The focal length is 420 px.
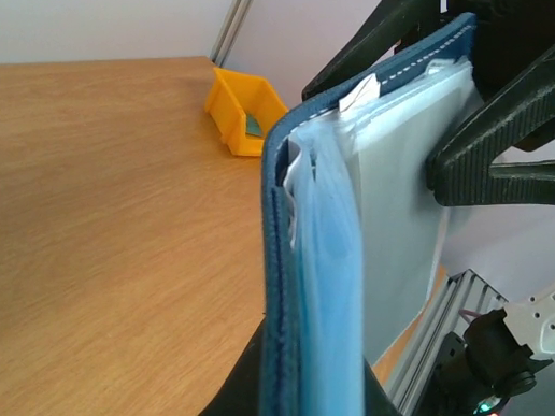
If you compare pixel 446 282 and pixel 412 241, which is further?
pixel 446 282

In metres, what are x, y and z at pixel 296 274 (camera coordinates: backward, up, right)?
(-0.068, -0.011, 0.003)

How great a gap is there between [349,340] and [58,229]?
491 mm

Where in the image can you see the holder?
(279,289)

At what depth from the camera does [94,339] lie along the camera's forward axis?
1.375ft

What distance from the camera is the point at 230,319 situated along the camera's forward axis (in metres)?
0.50

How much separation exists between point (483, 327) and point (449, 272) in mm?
361

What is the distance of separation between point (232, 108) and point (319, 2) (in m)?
0.31

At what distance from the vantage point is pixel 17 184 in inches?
19.74

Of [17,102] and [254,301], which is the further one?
[17,102]

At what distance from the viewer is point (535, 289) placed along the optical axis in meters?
0.77

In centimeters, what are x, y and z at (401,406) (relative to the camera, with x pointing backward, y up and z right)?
(-52.4, -24.7, 15.5)

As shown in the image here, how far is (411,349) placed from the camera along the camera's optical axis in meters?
0.60

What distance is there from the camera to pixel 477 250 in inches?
31.73

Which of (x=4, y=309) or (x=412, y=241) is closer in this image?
(x=412, y=241)

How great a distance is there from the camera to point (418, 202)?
0.11 meters

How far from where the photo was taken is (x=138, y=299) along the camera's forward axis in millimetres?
468

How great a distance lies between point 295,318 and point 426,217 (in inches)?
2.53
